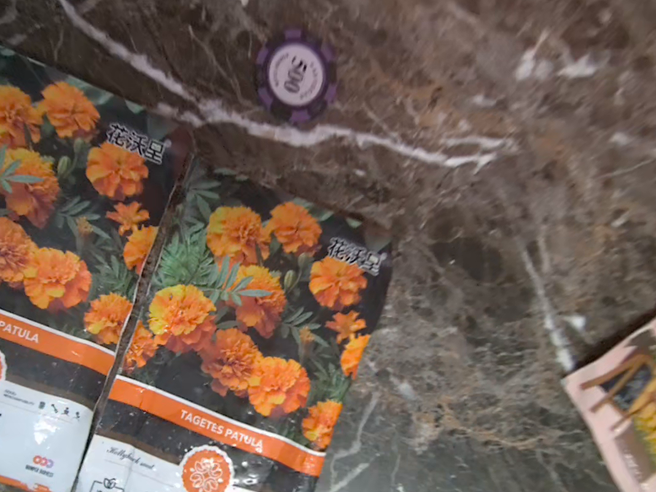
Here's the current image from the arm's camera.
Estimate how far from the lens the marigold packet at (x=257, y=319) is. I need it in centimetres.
Depth: 19.9 centimetres.

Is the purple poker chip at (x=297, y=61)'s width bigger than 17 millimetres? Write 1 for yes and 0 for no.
1

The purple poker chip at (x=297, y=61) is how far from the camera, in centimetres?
Depth: 20.1 centimetres.

